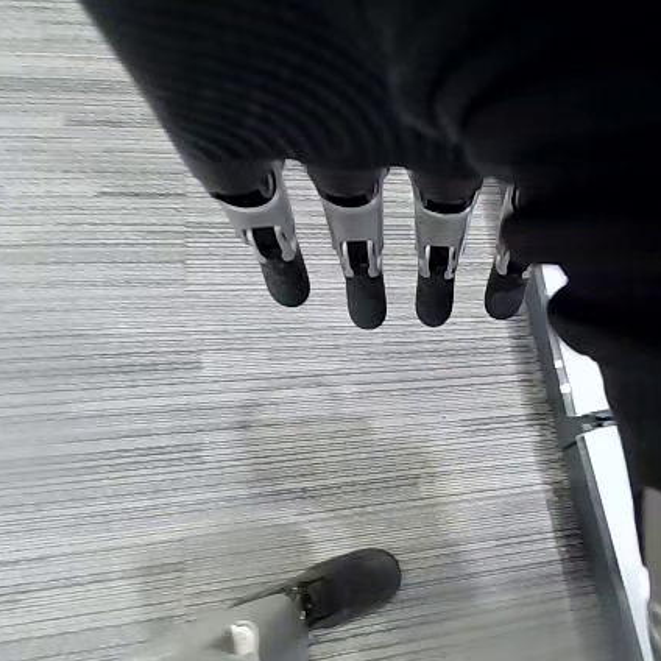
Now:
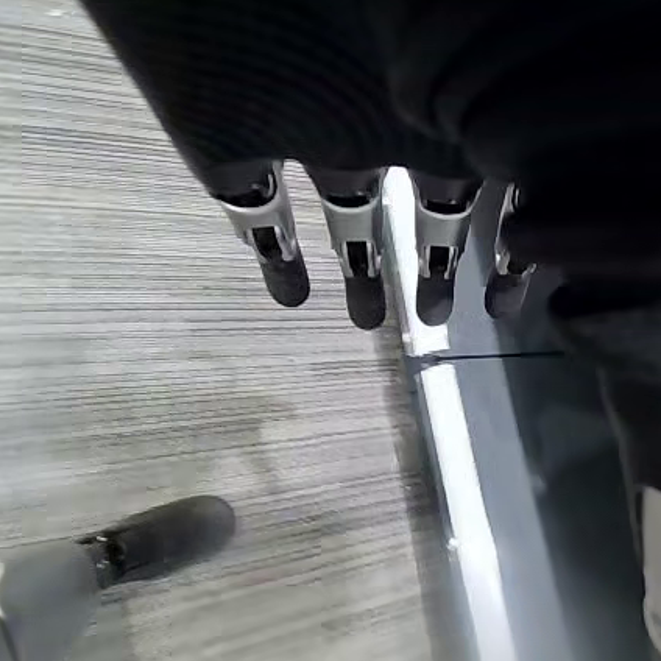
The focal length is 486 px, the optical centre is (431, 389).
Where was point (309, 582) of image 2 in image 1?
[470, 640]
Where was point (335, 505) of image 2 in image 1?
[491, 564]
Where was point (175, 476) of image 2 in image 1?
[349, 529]
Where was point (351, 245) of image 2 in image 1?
on the gripper
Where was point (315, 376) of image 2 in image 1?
[466, 432]
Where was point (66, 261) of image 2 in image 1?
[261, 336]
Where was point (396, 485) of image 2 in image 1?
[550, 546]
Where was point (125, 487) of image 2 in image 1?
[308, 538]
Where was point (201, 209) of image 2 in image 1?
hidden
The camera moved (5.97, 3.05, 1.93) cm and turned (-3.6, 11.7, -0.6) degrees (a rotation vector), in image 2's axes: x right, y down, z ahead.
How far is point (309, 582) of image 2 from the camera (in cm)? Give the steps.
In image 1: (470, 640)
Lens distortion: small
With the camera's turn undone = (470, 640) rotated by (3.6, -11.7, 0.6) degrees = (368, 603)
Shift in x = 368 - 309 = 59 px
Pixels from centre = 368 - 431 = -63 px
Depth = (focal length · move right - pixels from centre · move ahead) / shift = (486 · 5.97 - (-63) · 1.93) / 59 = (2901.42 - (-121.59)) / 59 = 3023.01 / 59 = 51.2 cm
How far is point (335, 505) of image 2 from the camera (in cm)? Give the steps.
In image 1: (491, 564)
Lens distortion: small
With the camera's turn undone = (491, 564) rotated by (3.6, -11.7, 0.6) degrees = (389, 530)
Shift in x = 389 - 335 = 54 px
Pixels from centre = 389 - 431 = -42 px
Depth = (focal length · move right - pixels from centre · move ahead) / shift = (486 · 5.97 - (-42) · 1.93) / 54 = (2901.42 - (-81.06)) / 54 = 2982.48 / 54 = 55.2 cm
